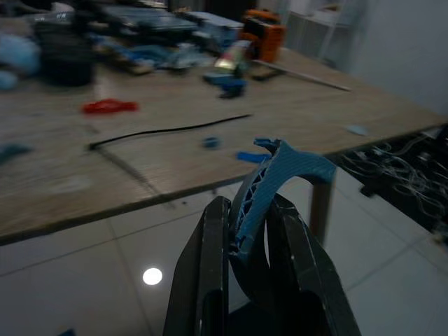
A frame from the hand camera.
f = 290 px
What's the camera depth reading for the blue scrap located at (274, 184)? (Unit: cm) Number only.

9.7

please estimate depth for the point at (133, 79)
(Unit: cm) Number only.

45.3

Need depth of the point at (76, 142) from the camera. (Unit: cm) Number only.

29.2

What's the depth of the point at (261, 254) in this frame? (Unit: cm) Number only.

8.8

I want the one farther from the camera, the point at (185, 281) or the point at (175, 101).

point at (175, 101)

